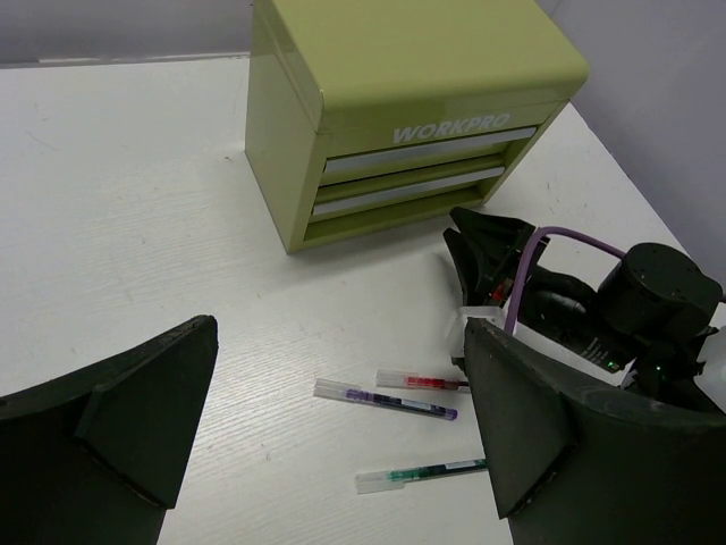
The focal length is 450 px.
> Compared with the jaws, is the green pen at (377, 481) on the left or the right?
right
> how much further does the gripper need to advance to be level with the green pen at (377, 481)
2.5 centimeters
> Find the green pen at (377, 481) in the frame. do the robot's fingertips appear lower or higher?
higher
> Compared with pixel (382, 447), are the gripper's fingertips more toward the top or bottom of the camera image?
top
